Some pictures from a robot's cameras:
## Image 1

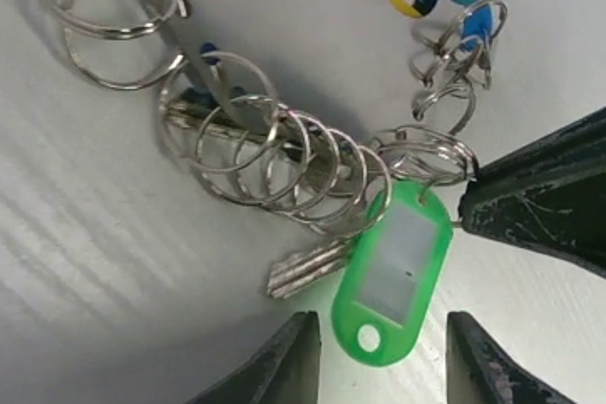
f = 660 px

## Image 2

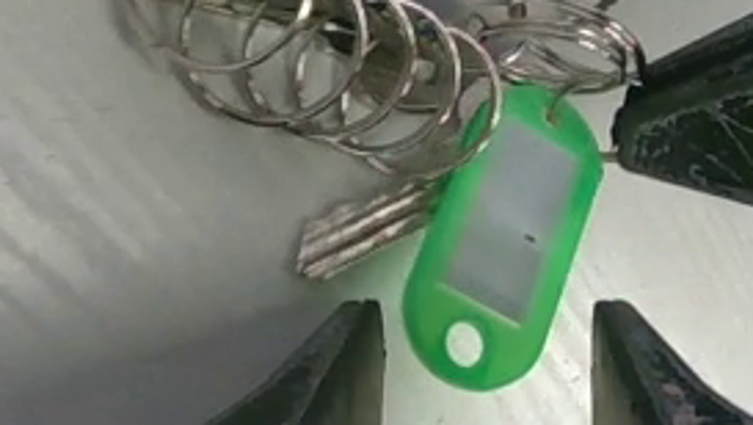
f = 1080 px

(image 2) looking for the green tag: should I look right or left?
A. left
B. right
B
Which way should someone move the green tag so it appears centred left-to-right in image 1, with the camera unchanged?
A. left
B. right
A
